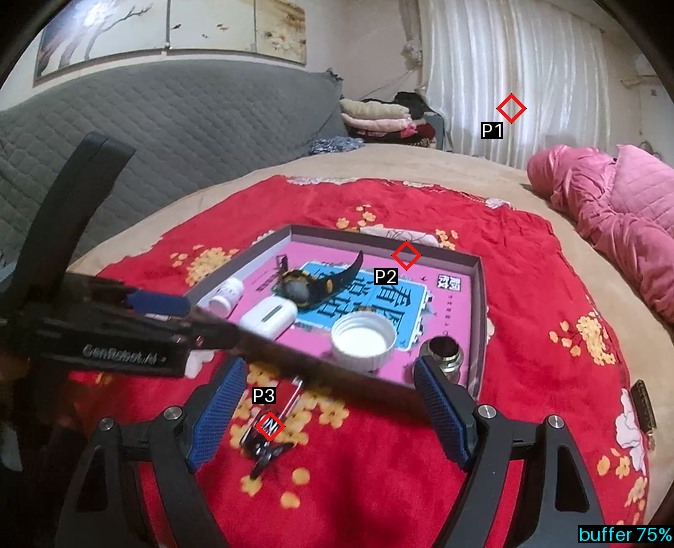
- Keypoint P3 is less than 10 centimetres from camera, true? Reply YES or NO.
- NO.
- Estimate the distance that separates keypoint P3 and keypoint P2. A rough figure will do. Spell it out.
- Twenty-eight centimetres.
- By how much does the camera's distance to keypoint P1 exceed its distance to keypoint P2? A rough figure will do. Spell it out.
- One hundred twenty-five centimetres.
